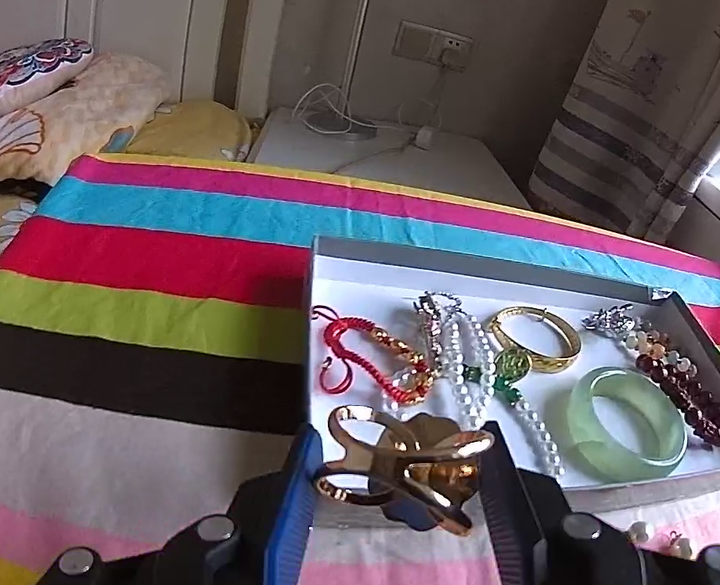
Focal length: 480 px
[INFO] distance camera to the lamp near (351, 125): 100.4 cm
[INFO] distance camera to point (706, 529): 19.5 cm
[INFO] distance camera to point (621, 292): 33.3 cm
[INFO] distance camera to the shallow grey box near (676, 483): 19.1 cm
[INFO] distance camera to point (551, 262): 39.3 cm
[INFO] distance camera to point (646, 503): 20.2 cm
